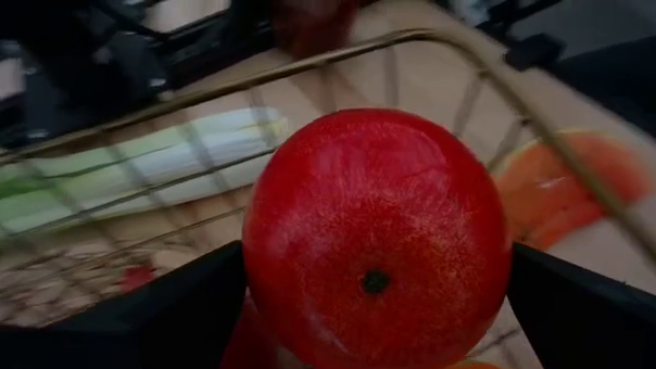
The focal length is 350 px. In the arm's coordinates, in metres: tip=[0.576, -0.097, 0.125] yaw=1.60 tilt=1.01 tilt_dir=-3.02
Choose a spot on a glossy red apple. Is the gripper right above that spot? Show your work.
Glossy red apple: at (374, 244)
Going straight down, the gripper lands at: (382, 259)
Offset right in the image ≈ 0.000 m
Offset up in the image ≈ -0.013 m, after correcting for the viewing angle (in raw pixels, the point is above the landing spot)
Image right, in the arm's axes = (cos(yaw), sin(yaw)) = (cos(1.60), sin(1.60)) = (-0.029, 1.000)
Image up, in the arm's axes = (-sin(yaw), cos(yaw)) = (-1.000, -0.029)
Move = offset right × image right + offset up × image up = 0.000 × (-0.029, 1.000) + (-0.013) × (-1.000, -0.029) = (0.013, 0.000) m
Target = tip + move = (0.576, -0.097) + (0.013, 0.000) = (0.589, -0.097) m
Distance to move = √(0.013² + 0.000²) = 0.013 m
Lined up (within 0.02 m)? 0.013 < 0.02, so yes
